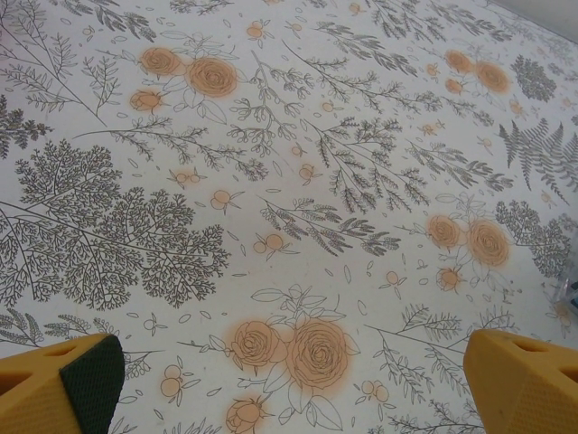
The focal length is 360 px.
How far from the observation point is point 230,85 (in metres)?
0.283

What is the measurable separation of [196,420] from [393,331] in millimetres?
137

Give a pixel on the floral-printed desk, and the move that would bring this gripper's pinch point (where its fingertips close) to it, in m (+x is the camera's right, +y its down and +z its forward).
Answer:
[272,136], offset (-0.012, -0.098, 0.183)

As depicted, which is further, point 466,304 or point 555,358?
point 466,304

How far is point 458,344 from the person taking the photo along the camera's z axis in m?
0.253

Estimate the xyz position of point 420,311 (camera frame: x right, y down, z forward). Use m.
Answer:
(0.097, 0.068, 0.255)

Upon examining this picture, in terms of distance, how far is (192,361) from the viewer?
20.6 cm

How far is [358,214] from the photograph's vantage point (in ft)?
0.888

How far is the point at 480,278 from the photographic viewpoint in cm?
27.8

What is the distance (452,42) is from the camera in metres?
0.377

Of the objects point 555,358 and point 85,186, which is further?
point 85,186

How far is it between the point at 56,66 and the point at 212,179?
13.8cm

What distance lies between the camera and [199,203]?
24.2 cm

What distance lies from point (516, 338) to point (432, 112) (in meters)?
0.290

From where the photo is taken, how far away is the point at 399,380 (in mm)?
233

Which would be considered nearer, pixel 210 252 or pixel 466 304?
pixel 210 252

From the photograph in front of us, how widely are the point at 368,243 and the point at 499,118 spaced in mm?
213

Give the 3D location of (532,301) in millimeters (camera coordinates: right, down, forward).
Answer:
(199, 68, 283)
